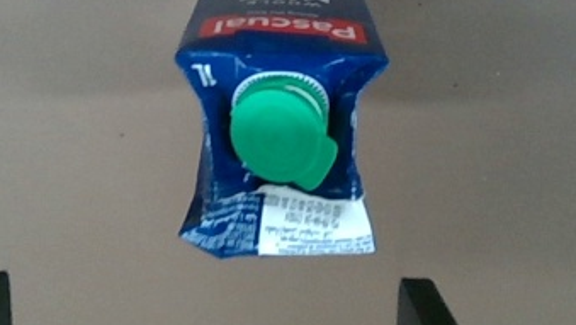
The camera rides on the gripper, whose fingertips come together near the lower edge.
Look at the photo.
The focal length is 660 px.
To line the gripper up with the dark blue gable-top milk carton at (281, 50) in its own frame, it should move 21 mm to the right and 63 mm up.
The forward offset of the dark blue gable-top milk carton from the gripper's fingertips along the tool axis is 53 mm.
